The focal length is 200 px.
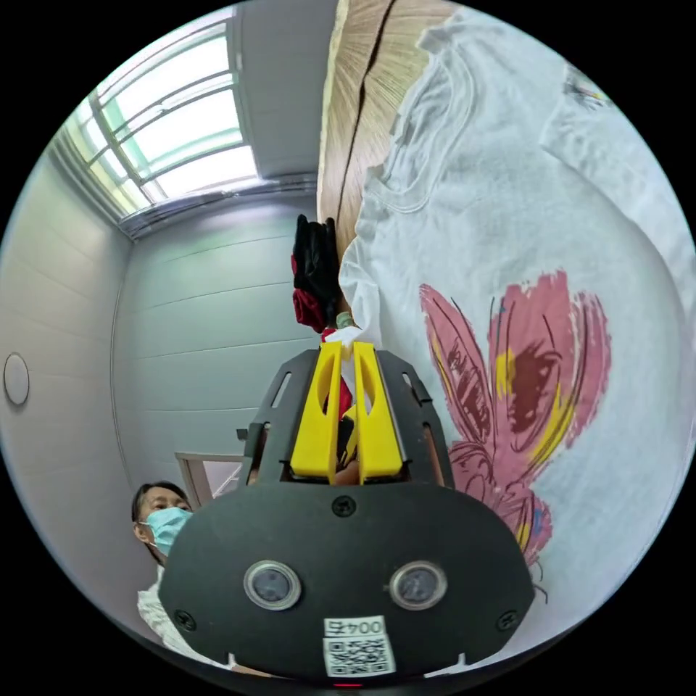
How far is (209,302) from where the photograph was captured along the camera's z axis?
5.190 feet

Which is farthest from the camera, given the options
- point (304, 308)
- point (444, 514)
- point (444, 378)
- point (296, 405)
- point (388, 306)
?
point (304, 308)

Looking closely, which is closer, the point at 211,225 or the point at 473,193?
the point at 473,193

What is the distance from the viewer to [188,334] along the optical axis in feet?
5.062

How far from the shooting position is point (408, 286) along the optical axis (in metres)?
0.204

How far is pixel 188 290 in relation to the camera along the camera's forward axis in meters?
1.522

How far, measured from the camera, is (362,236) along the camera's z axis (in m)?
0.304

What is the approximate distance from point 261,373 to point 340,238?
4.781ft

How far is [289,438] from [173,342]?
2195 millimetres

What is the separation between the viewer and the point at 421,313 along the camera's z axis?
187 millimetres

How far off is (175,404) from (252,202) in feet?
6.742

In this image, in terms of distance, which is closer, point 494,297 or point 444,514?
point 444,514

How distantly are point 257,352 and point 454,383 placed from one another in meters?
1.769

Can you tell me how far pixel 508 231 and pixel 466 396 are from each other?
0.111 meters

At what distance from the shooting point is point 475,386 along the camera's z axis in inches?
4.79

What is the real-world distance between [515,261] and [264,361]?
1.816 m

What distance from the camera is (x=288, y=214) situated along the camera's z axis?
1.569 m

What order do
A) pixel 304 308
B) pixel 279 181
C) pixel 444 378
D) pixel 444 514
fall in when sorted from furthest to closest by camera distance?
pixel 279 181 > pixel 304 308 > pixel 444 378 > pixel 444 514

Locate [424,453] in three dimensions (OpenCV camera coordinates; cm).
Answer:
(2.6, 3.4, 6.2)

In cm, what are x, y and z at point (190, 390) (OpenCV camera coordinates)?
(-146.7, 32.5, 151.6)

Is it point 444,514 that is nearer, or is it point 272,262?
point 444,514

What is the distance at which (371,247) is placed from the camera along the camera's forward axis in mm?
291

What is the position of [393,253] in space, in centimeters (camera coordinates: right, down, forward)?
(5.4, -12.3, 22.4)
